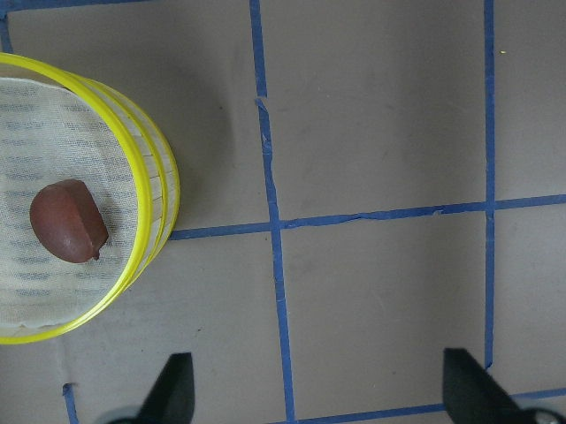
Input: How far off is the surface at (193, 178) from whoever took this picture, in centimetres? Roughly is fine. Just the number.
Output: 43
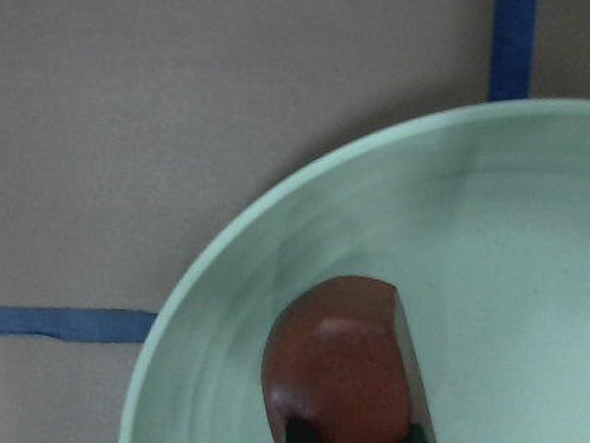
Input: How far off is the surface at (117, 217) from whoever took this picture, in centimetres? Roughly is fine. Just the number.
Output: 17
